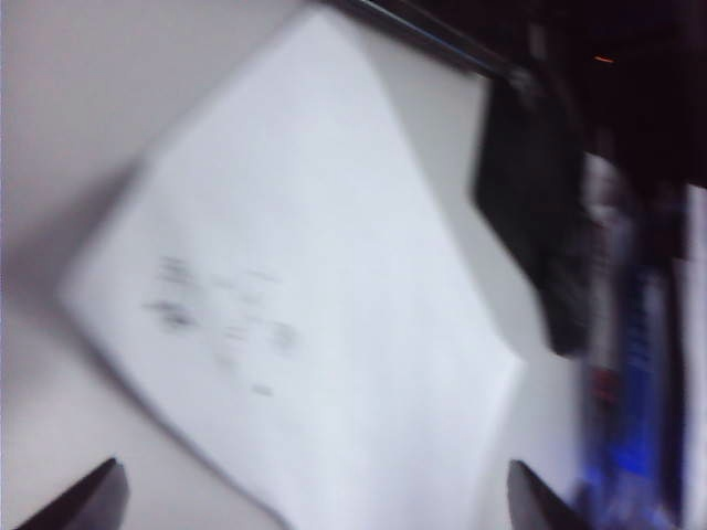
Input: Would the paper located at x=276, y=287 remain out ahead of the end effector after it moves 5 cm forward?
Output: Yes
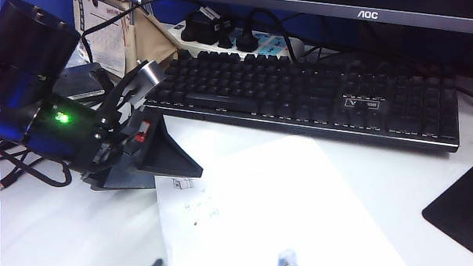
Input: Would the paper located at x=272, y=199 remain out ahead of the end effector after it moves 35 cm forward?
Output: No
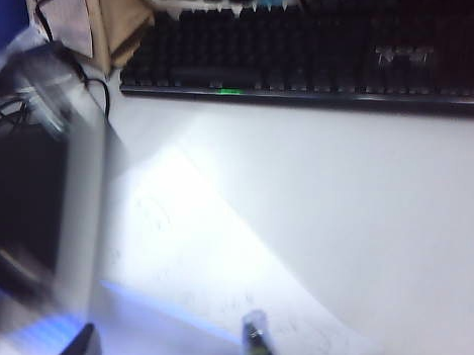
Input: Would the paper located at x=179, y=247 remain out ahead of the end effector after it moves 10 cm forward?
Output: Yes
